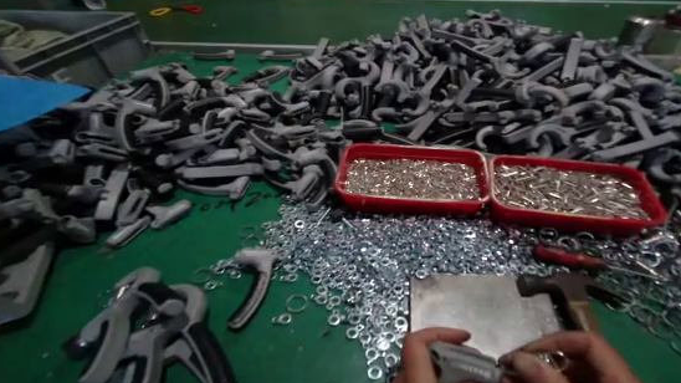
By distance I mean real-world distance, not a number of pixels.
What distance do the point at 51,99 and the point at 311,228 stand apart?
38.1 centimetres

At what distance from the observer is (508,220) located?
49.5cm

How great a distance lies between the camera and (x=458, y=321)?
1.367 ft

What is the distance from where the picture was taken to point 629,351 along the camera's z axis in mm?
397

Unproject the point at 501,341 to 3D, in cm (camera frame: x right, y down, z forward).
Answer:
(15.7, 18.8, 39.7)

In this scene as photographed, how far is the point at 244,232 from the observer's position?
1.798 ft

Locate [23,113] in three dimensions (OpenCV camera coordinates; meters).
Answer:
(-0.334, -0.115, 0.444)

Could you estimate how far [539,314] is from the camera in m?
0.42

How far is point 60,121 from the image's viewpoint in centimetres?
59.4

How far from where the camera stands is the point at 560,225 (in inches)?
18.99

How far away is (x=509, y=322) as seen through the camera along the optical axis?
41.3 cm

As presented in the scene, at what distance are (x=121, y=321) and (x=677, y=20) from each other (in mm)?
1141

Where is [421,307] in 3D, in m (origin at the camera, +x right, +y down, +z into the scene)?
(0.089, 0.158, 0.437)

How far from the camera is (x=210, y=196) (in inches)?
23.75
